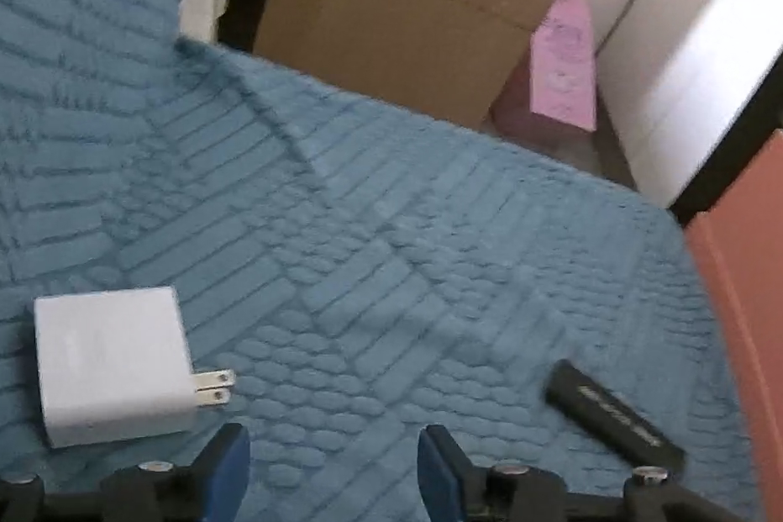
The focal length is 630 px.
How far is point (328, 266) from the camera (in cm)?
28.9
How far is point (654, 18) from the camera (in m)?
1.12
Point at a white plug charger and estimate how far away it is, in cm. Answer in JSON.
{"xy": [114, 358], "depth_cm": 20.2}
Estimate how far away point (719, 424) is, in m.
0.30
